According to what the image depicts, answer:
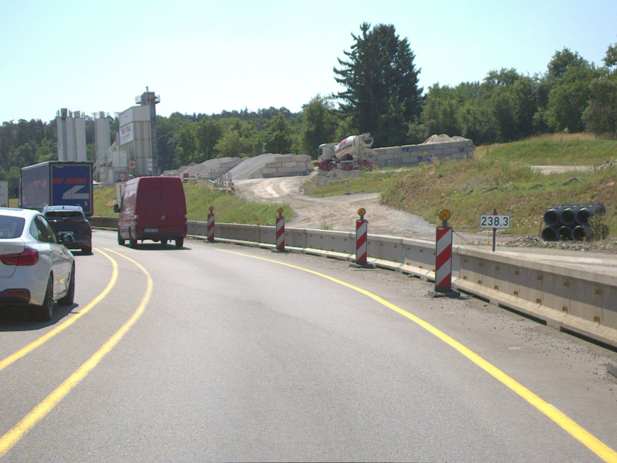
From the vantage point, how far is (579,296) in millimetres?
16214

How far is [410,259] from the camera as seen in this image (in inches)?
1218

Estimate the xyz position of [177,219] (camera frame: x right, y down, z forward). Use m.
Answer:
(-4.69, -0.43, 47.44)

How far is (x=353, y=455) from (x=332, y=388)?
2.87 metres

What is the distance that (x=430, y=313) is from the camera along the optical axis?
731 inches

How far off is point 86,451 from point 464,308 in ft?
39.2

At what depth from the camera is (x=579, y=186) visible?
69346 mm

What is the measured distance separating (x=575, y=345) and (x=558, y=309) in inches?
108

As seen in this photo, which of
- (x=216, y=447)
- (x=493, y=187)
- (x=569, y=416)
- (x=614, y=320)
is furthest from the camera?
(x=493, y=187)

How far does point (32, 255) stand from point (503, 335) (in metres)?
5.74

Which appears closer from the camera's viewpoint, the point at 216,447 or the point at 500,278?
the point at 216,447

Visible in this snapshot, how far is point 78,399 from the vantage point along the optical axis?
10205mm

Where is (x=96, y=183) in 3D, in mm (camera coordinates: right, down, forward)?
(-12409, -2799, 77392)

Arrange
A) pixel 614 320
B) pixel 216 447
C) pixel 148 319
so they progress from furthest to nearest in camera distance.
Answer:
pixel 148 319
pixel 614 320
pixel 216 447

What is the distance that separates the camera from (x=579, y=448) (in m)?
8.35

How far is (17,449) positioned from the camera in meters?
8.21

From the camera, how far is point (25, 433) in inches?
344

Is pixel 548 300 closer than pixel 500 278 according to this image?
Yes

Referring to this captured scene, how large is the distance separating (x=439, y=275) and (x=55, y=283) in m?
11.7

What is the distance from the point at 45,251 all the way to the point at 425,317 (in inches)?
205

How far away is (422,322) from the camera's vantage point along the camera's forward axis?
17.2 metres

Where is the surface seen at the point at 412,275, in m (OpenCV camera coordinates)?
(2.21, 0.94, 28.14)

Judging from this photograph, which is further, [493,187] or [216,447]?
[493,187]
